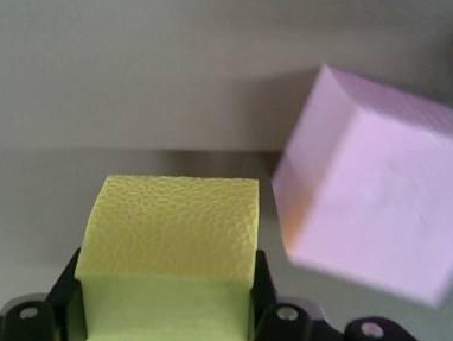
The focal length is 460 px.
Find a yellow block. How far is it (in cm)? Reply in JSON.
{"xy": [166, 261], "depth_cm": 13.6}
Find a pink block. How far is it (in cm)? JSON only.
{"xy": [390, 188], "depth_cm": 16.0}
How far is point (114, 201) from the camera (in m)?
0.158
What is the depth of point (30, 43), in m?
0.214
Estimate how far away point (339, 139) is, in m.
0.156
